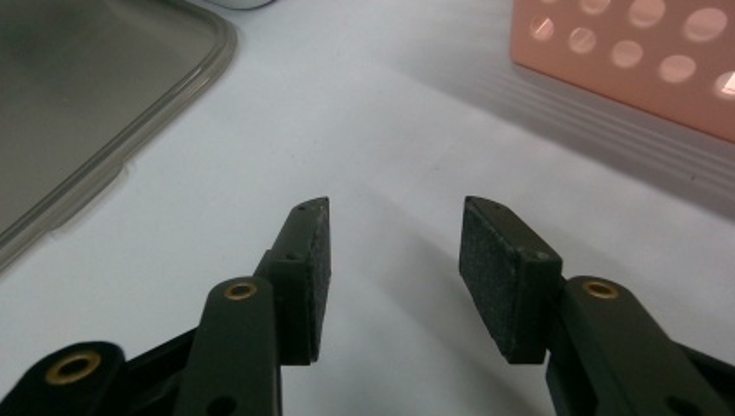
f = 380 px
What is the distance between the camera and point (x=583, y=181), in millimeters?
The camera is 130mm from point (x=583, y=181).
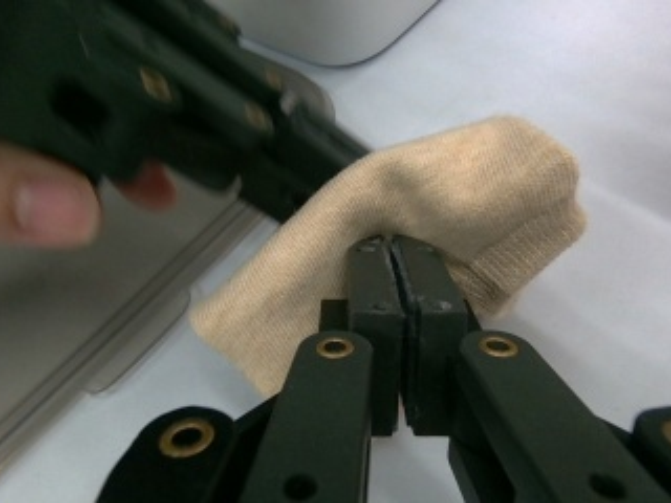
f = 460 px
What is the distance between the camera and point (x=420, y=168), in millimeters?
The camera is 84mm from point (x=420, y=168).
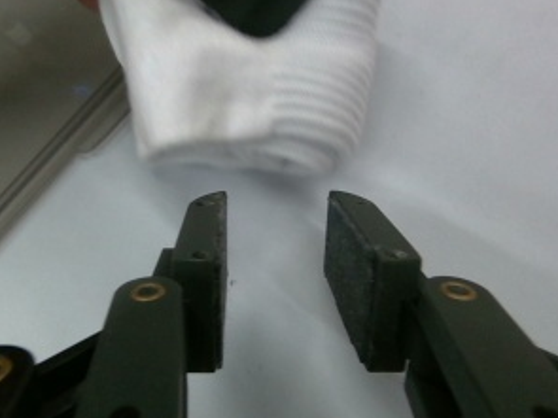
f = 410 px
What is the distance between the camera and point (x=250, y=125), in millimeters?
The camera is 107mm from point (x=250, y=125).
